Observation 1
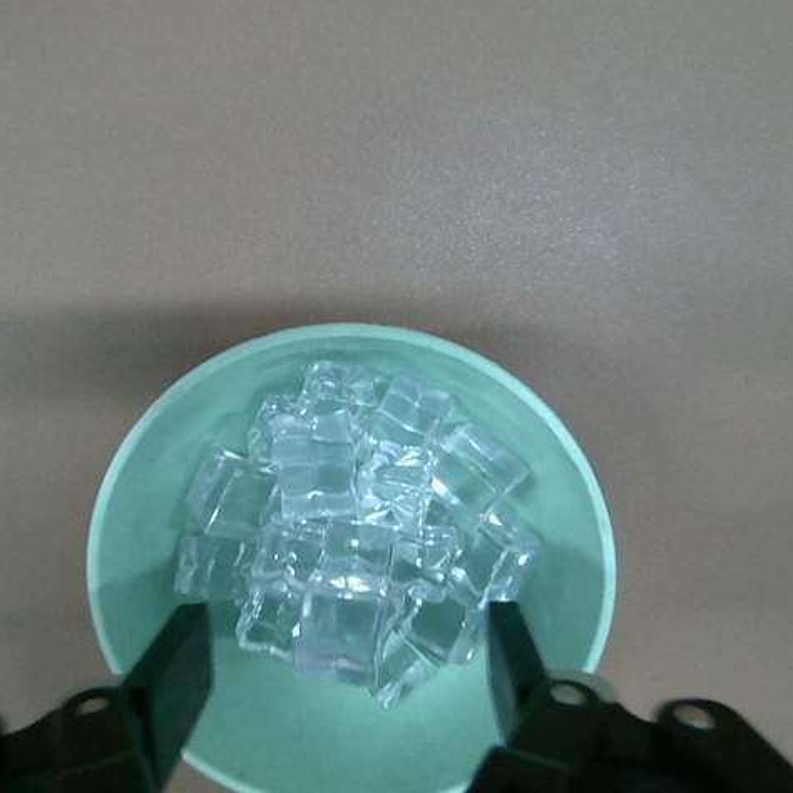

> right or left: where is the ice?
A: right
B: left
B
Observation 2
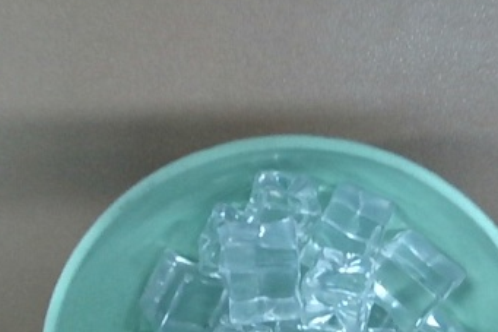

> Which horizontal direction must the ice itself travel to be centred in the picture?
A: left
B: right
A
